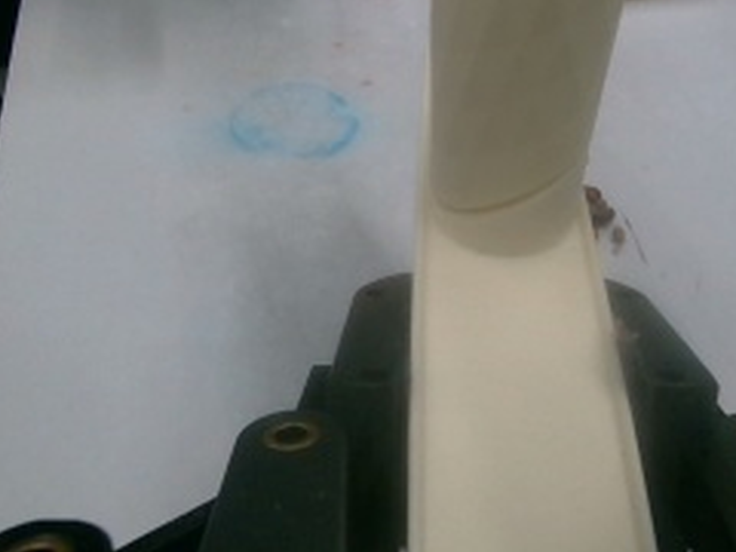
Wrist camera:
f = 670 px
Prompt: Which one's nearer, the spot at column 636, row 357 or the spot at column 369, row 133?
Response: The spot at column 636, row 357

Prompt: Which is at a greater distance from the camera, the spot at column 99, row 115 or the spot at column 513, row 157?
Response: The spot at column 99, row 115

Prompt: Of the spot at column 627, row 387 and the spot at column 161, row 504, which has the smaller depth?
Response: The spot at column 627, row 387

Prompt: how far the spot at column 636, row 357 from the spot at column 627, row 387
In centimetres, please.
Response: 0.4 cm

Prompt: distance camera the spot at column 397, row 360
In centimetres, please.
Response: 8.6 cm

